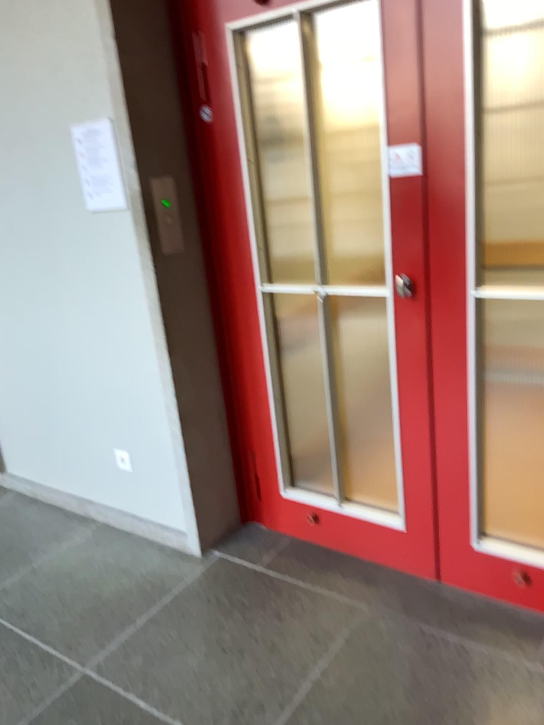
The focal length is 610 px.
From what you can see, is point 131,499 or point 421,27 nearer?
point 421,27

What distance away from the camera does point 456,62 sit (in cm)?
164

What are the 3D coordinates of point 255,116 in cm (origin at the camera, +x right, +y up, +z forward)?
(-6, 97, 242)

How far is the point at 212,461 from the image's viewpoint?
2521mm

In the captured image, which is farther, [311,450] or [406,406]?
[311,450]

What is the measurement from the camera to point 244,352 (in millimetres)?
2396

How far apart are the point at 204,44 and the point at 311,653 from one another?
6.72ft

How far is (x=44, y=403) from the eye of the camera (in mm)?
2944

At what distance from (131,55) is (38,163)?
2.19 feet

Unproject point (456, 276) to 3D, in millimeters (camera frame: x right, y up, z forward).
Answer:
(547, 255, 1820)

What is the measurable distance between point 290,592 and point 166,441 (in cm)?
75

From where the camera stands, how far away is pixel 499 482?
2949 millimetres

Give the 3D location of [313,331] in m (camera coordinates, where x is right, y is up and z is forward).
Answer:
(0.19, 0.14, 2.71)

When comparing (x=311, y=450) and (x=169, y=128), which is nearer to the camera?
(x=169, y=128)

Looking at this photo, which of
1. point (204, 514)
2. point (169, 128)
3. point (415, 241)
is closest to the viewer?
point (415, 241)

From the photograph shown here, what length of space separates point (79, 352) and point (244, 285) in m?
0.84

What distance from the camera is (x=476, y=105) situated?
5.50ft

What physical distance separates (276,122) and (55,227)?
0.99 m

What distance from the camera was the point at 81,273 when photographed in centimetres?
248

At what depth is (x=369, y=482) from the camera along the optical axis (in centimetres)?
294

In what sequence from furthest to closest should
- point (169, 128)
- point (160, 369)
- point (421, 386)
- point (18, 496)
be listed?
point (18, 496)
point (160, 369)
point (169, 128)
point (421, 386)

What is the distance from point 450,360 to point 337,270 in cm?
53

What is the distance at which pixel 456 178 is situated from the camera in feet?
5.67
